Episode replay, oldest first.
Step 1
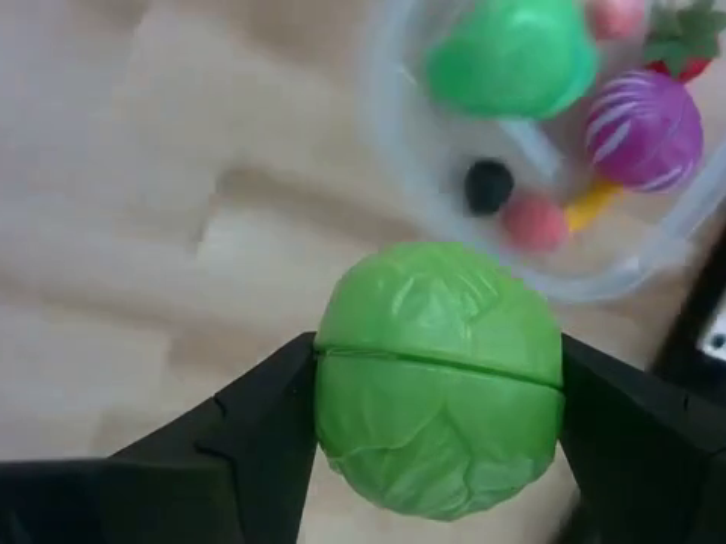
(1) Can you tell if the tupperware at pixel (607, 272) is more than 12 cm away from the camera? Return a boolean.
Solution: true
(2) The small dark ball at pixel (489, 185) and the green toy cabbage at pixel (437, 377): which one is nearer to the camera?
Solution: the green toy cabbage
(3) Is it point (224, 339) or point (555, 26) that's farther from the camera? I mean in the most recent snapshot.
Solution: point (224, 339)
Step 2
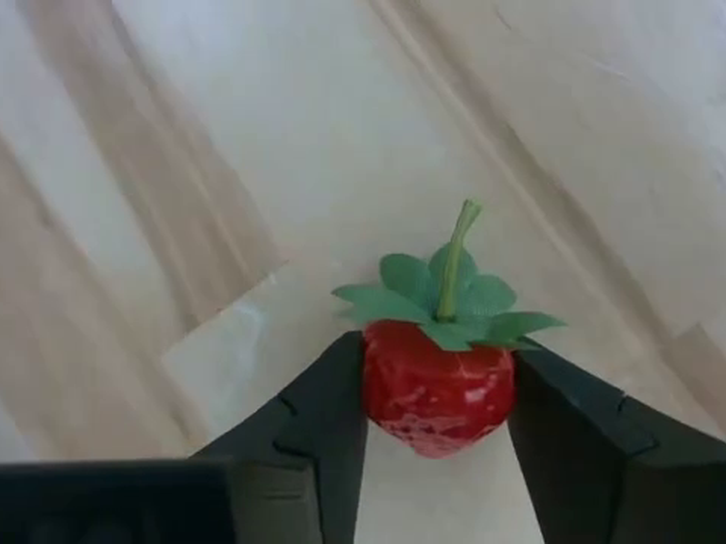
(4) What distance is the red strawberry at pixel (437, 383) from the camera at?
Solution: 8.3 cm
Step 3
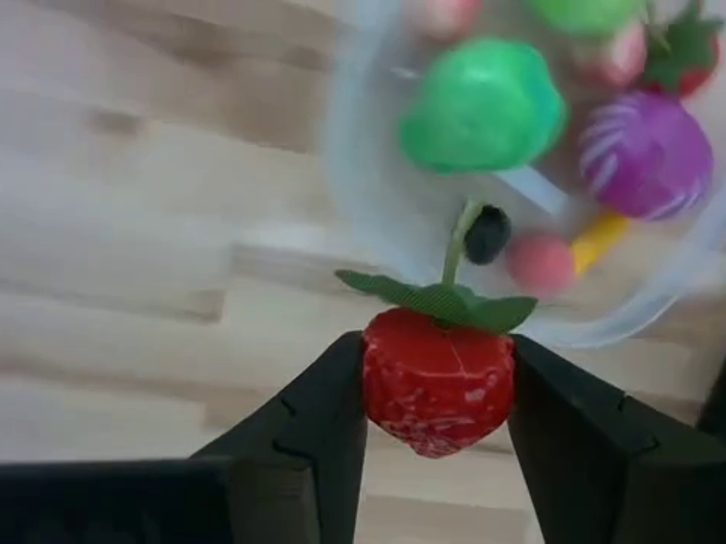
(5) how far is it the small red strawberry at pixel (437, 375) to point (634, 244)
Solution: 21.0 cm
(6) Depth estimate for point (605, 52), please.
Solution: 19.2 cm
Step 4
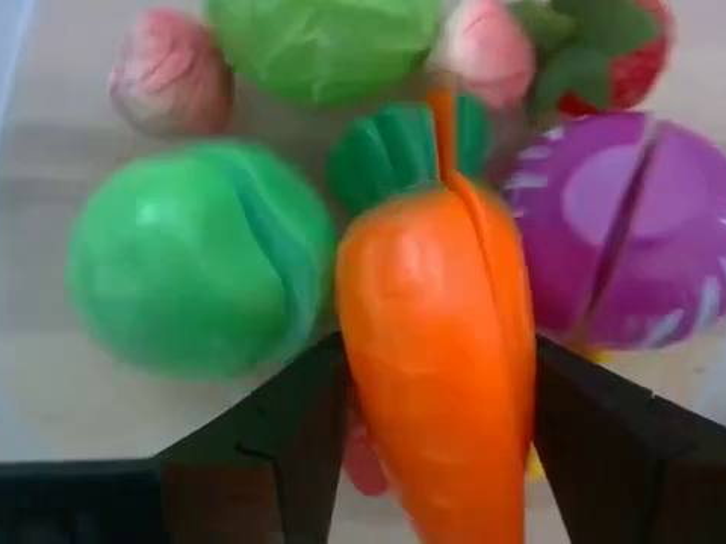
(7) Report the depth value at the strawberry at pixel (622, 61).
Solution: 10.1 cm
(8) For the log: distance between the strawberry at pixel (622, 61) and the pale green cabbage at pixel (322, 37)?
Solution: 6.4 cm
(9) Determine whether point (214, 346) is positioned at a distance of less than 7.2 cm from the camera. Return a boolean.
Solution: false
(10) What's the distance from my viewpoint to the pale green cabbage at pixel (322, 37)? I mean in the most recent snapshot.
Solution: 9.8 cm
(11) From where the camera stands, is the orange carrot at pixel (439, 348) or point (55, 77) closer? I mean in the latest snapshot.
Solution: the orange carrot at pixel (439, 348)
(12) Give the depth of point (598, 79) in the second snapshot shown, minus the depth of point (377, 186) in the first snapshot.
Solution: -12.8 cm
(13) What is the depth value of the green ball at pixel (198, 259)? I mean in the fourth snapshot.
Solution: 9.0 cm
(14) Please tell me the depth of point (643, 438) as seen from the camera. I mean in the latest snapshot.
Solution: 6.0 cm
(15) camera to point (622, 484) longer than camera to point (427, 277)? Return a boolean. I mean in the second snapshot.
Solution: false
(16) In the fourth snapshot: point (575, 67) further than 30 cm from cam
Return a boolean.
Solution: false
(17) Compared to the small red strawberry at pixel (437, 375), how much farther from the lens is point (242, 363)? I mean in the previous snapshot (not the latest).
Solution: 16.7 cm
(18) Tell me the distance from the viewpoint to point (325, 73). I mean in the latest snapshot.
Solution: 10.2 cm
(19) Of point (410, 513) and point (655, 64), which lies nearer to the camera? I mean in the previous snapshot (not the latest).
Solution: point (655, 64)
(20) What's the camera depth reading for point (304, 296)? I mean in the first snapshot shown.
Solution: 24.3 cm
